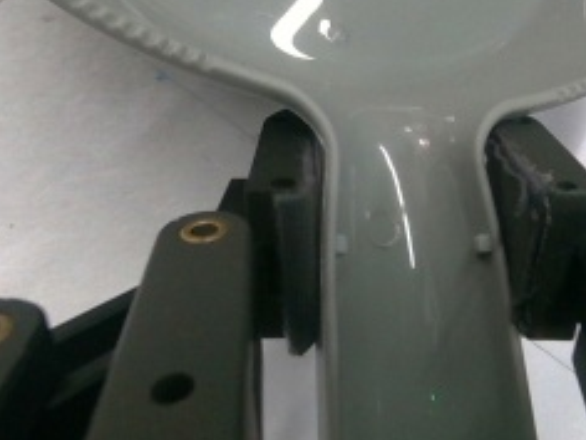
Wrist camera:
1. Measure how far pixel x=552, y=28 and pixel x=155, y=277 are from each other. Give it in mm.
109 mm
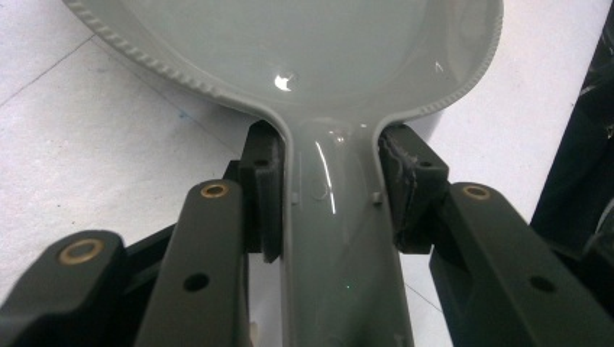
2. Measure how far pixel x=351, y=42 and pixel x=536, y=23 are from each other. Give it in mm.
140 mm
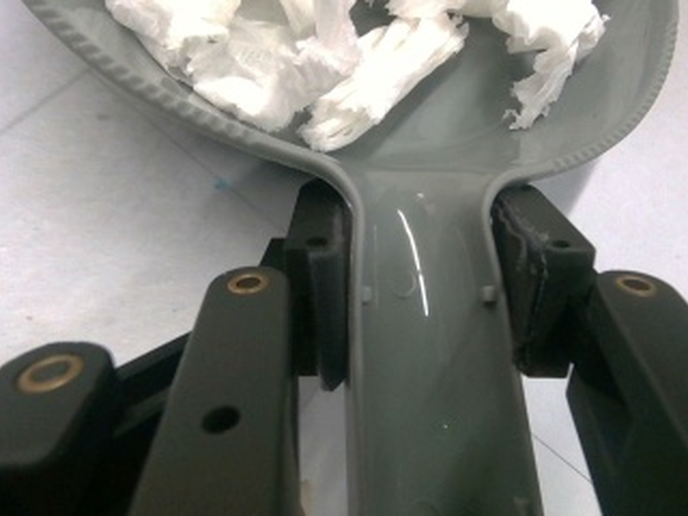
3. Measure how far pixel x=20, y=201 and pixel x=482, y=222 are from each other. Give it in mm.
100 mm
